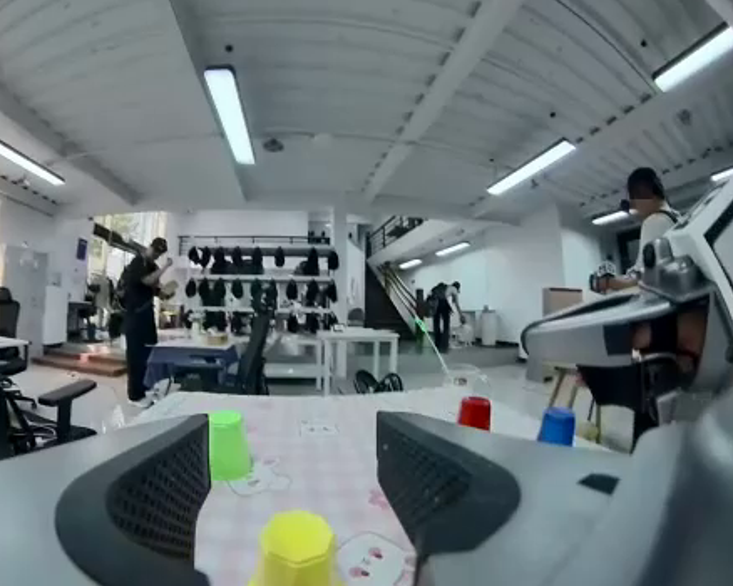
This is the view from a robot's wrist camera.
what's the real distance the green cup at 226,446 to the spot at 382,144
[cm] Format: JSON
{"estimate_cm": 318}

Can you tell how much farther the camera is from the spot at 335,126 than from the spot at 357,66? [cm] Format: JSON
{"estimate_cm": 72}

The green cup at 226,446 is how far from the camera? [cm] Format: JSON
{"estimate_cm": 25}

